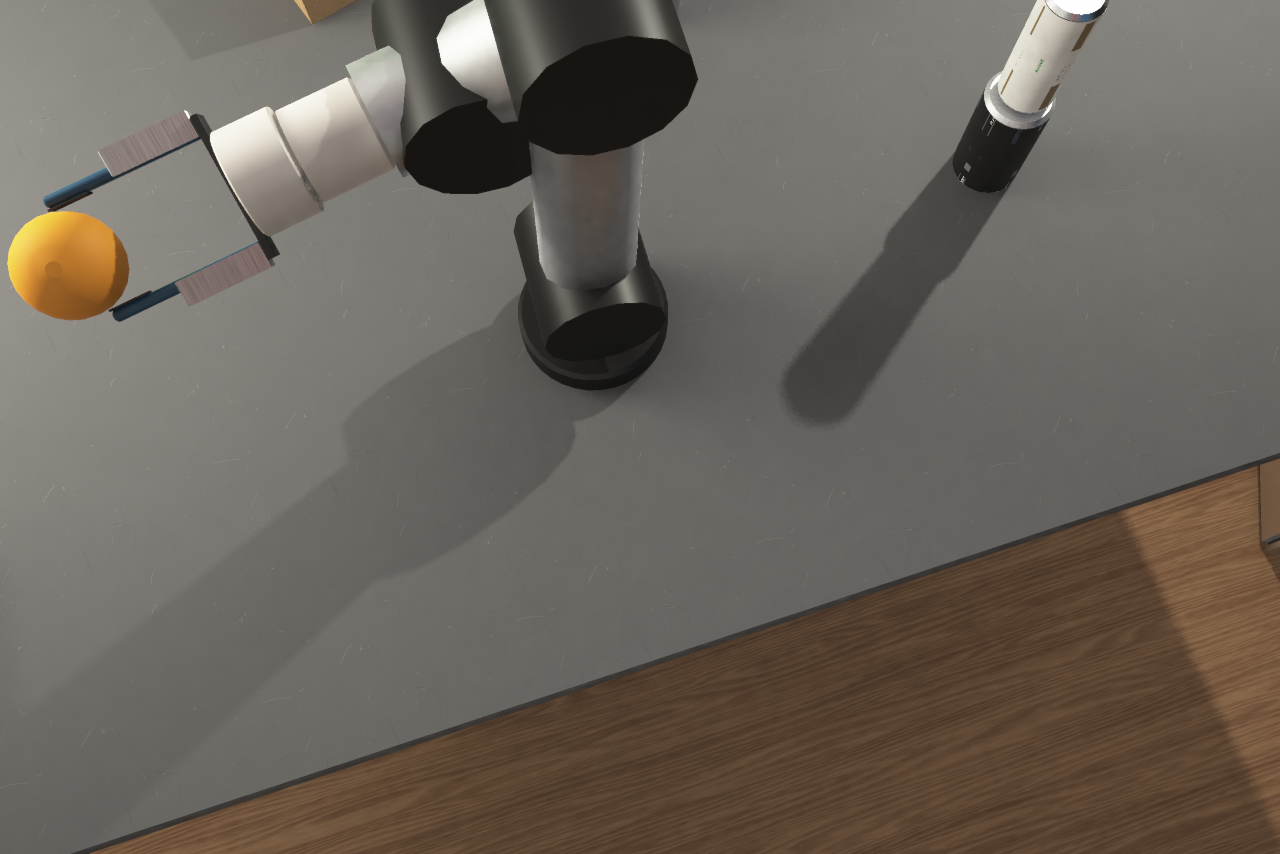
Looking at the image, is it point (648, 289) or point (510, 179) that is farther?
point (648, 289)

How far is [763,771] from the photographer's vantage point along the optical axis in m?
1.809

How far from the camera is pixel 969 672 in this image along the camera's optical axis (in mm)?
1857

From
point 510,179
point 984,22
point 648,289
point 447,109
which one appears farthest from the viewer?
point 984,22

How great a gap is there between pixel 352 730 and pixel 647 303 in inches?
17.77

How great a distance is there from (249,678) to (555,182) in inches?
20.83

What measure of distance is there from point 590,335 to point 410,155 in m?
0.264

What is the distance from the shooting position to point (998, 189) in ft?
3.680

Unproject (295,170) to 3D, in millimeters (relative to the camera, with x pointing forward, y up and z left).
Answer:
(738, 171, 230)

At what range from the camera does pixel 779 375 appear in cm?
106.8

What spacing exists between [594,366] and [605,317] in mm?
106

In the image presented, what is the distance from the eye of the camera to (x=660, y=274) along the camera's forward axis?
3.622 feet

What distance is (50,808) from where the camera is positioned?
0.946 m

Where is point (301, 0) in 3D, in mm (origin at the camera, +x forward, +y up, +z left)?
(1169, 451, 358)

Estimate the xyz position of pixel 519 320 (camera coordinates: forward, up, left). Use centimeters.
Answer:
(105.4, 10.2, 11.5)

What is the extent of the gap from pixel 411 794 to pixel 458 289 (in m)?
1.034

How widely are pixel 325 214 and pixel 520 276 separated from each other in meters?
0.214

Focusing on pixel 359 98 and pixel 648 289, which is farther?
pixel 648 289

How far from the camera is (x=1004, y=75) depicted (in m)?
1.003

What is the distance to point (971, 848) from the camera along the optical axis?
1.769 meters

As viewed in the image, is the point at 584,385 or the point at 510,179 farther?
the point at 584,385

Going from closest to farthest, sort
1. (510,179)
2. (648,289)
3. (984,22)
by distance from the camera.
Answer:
(510,179) → (648,289) → (984,22)

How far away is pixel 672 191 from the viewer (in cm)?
113.4
